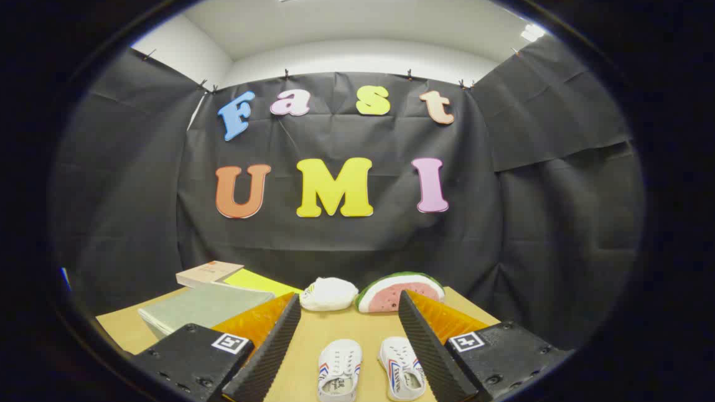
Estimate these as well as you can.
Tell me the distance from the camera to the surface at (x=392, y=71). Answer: 1077 mm
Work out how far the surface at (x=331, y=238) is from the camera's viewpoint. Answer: 901 mm
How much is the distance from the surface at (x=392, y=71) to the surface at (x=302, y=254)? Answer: 1411 mm
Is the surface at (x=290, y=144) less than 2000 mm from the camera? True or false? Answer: true
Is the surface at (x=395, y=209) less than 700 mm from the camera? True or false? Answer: false
